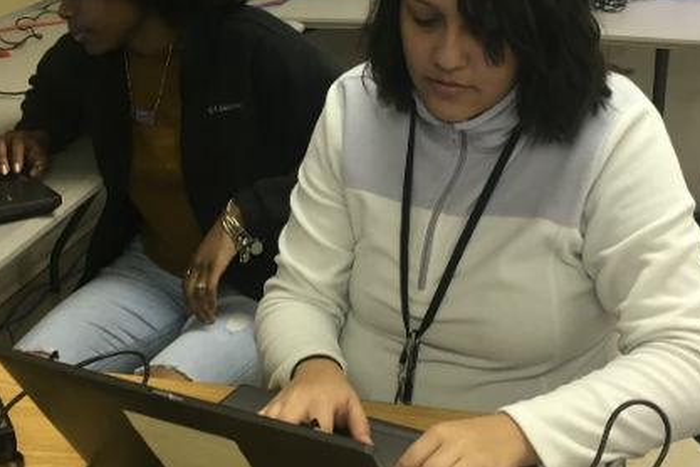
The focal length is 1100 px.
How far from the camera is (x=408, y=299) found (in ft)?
4.43

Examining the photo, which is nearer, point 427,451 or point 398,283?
point 427,451

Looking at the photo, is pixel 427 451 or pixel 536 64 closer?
pixel 427 451

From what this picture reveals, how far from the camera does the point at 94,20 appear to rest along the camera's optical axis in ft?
6.03

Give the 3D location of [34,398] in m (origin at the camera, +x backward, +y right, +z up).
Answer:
(-1.03, -0.30, -0.15)

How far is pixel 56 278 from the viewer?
2.21 meters

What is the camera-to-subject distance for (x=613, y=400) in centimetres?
110

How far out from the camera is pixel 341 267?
4.60 feet

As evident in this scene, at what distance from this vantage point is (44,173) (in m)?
1.88

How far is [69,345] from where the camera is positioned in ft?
5.76

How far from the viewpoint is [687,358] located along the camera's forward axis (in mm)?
1143

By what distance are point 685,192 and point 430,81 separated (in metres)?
0.31

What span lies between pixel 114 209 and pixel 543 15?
98 centimetres

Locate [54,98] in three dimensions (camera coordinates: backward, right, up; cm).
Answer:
(-198, -53, 24)

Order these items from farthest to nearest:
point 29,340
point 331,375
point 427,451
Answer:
1. point 29,340
2. point 331,375
3. point 427,451

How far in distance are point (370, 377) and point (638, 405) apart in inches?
15.6

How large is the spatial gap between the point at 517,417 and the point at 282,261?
448 mm

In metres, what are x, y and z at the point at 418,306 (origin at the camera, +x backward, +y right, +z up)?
(-1.35, 0.08, -0.09)

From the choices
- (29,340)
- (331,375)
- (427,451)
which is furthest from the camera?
(29,340)

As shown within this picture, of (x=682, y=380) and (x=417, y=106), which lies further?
(x=417, y=106)

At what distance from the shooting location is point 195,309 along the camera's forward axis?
1780 mm

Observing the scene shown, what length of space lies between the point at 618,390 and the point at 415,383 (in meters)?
0.32

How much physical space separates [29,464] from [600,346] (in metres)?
0.69
